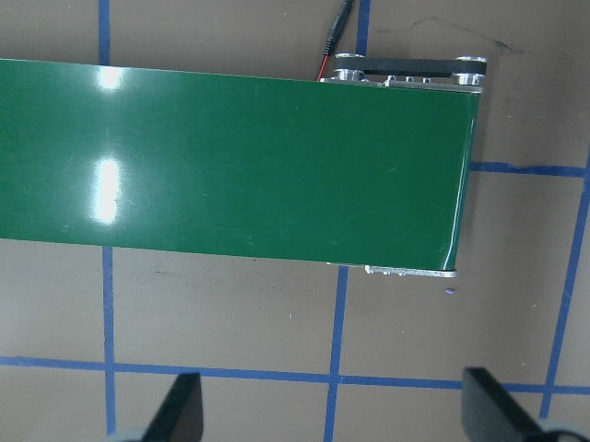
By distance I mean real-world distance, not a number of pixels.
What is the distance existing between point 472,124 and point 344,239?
0.463 ft

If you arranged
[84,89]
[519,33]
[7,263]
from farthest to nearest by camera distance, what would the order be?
[7,263]
[519,33]
[84,89]

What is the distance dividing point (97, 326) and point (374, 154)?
0.340 meters

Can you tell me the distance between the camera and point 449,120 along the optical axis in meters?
0.346

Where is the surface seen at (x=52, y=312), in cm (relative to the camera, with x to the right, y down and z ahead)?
(-26.2, 9.8, 45.1)

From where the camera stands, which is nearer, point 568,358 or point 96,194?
point 96,194

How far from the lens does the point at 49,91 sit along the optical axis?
1.129 ft

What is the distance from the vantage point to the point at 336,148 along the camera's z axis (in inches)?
13.82

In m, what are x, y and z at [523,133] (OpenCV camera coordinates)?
(0.219, -0.085, 0.416)

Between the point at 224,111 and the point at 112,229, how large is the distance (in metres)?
0.139

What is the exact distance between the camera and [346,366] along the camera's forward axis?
0.462 m

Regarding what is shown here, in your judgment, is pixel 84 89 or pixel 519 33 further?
pixel 519 33

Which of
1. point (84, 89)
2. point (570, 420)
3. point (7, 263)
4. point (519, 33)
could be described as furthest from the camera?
point (570, 420)

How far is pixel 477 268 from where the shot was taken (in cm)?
44.1

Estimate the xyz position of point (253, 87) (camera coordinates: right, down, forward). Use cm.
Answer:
(-3.7, -10.6, 34.2)

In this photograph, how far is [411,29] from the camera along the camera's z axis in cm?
39.8

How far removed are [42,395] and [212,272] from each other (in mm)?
241

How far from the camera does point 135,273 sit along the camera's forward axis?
44.3cm

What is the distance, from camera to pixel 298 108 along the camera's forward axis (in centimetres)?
34.5

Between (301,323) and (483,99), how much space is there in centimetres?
28.9

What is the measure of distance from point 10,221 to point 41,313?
13.6cm

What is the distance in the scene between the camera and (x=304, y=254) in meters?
0.366
